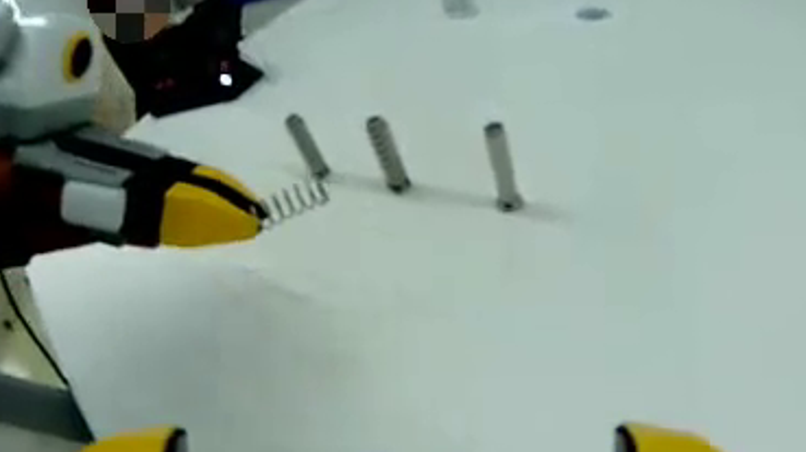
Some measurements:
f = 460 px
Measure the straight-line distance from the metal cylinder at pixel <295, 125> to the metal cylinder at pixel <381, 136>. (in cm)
8.1 centimetres
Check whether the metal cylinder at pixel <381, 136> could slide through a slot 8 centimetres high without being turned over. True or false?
true
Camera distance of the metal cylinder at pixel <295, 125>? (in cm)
33.5 centimetres
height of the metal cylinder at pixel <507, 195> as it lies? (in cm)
5.4 centimetres
